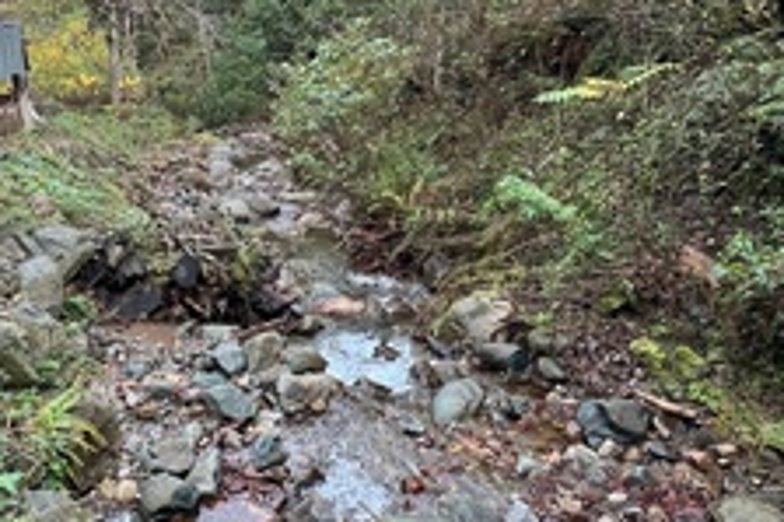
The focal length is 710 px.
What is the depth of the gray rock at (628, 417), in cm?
400.4
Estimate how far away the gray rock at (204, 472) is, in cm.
389.8
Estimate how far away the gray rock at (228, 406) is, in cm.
453.1
